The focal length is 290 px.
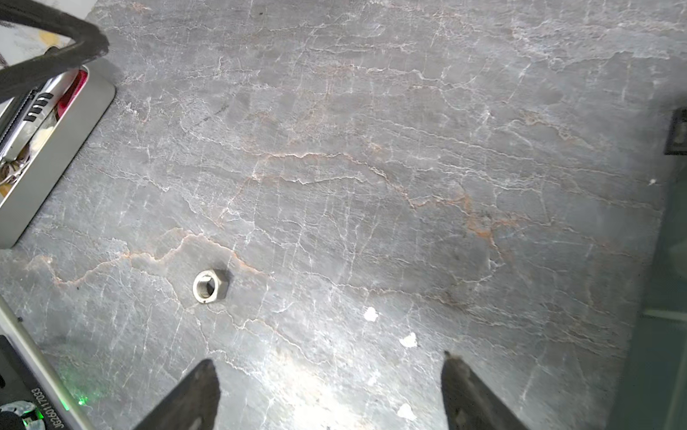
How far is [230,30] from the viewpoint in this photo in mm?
290

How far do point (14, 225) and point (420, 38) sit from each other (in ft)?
1.416

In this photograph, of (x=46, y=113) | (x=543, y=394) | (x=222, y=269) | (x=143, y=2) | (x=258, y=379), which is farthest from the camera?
(x=143, y=2)

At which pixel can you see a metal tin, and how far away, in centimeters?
(32, 153), 29.2 centimeters

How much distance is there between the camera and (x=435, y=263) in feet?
0.689

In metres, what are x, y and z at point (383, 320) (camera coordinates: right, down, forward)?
(0.027, 0.068, 0.209)

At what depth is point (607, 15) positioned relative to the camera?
222 millimetres

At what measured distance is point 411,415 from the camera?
0.194 m

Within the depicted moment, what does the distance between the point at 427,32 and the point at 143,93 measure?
287mm

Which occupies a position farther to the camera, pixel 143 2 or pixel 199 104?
pixel 143 2

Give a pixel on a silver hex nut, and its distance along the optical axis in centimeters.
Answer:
(209, 286), 23.8 centimeters

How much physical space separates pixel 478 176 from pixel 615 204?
80 millimetres

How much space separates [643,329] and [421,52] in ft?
0.721

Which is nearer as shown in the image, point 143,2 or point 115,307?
point 115,307

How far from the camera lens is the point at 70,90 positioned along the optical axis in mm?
304

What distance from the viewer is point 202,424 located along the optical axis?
88 mm

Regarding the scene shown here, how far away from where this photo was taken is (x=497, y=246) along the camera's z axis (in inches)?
8.06

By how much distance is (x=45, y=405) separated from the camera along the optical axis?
9.29 inches

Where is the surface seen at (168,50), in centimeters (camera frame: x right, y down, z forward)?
(-18.9, -16.5, 30.2)
